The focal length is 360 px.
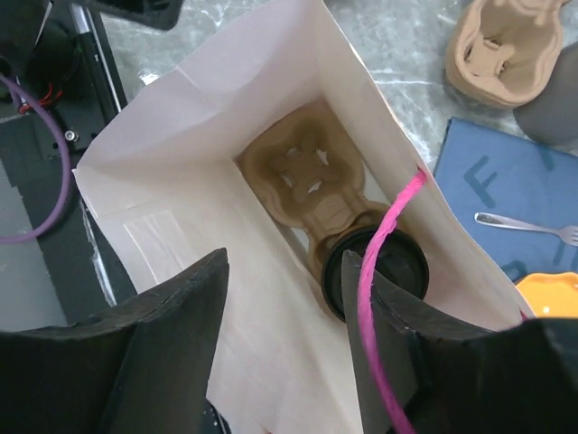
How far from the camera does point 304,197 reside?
0.367 metres

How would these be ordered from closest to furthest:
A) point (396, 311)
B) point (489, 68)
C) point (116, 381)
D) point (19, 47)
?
point (116, 381)
point (396, 311)
point (19, 47)
point (489, 68)

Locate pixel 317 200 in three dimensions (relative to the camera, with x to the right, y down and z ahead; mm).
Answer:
(22, -15, 365)

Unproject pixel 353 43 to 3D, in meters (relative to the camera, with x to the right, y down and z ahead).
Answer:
(0.066, -0.195, 0.402)

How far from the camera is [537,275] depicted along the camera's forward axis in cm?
40.8

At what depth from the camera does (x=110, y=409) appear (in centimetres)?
6.3

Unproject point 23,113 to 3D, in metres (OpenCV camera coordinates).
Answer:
(-0.284, -0.106, 0.365)

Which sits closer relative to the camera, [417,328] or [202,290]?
[417,328]

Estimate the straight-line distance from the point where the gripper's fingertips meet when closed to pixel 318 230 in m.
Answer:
0.215

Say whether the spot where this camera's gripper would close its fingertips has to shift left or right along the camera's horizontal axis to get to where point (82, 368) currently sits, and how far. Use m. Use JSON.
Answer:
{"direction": "left", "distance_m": 0.026}

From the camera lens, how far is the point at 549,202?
0.421 m

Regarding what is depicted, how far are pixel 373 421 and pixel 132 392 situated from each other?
59 millimetres

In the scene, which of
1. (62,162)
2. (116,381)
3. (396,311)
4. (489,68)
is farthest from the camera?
(489,68)

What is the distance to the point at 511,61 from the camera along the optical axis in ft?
1.276

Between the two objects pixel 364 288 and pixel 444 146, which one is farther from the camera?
pixel 444 146

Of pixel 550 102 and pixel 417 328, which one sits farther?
pixel 550 102

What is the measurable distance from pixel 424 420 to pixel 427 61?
0.429 m

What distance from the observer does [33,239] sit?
1.236ft

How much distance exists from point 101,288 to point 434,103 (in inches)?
16.93

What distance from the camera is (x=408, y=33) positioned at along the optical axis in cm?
40.6

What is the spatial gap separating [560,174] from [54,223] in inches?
22.76

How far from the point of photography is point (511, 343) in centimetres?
3.8

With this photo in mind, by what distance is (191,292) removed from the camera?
10.0 cm

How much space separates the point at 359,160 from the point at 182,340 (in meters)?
0.296

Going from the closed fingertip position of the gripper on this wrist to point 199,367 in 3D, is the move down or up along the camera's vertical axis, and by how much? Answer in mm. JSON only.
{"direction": "down", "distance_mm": 28}

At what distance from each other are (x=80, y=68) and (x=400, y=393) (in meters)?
0.432

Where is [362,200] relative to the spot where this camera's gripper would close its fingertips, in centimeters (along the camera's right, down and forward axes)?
(7.3, -3.4, 21.1)
